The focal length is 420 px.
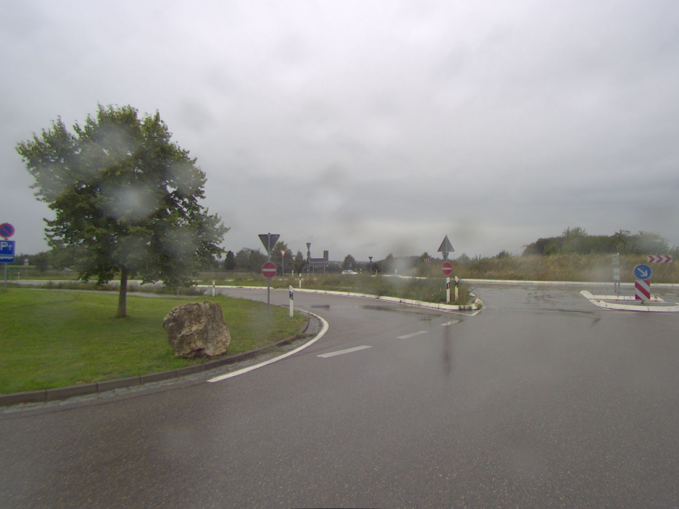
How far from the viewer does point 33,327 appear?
943cm

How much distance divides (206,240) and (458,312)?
34.8ft

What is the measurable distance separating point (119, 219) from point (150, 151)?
187cm

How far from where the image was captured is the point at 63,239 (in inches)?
400

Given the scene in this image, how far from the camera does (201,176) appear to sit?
39.9 ft

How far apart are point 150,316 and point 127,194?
3492 mm

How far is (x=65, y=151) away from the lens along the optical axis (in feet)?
34.9

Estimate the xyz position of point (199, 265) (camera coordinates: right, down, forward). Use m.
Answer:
(-4.12, 0.33, 12.31)

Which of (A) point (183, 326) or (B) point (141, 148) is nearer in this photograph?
(A) point (183, 326)

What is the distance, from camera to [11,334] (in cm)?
843

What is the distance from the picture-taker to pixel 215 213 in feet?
42.4

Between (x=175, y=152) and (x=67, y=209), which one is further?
(x=175, y=152)

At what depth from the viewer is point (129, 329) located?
31.6 feet

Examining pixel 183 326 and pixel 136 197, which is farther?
pixel 136 197

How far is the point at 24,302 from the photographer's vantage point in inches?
485

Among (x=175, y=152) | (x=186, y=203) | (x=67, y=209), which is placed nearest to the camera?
(x=67, y=209)

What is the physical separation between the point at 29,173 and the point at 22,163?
132cm

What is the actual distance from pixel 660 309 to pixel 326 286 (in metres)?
18.8

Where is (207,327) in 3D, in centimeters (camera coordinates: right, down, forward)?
(-219, 117, 692)

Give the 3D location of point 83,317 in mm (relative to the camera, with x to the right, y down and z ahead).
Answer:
(-7010, 1649, 11409)

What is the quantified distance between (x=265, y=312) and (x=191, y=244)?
507 cm

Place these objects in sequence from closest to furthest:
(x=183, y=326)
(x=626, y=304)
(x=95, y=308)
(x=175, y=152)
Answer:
(x=183, y=326) < (x=175, y=152) < (x=95, y=308) < (x=626, y=304)

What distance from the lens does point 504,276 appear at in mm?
34682
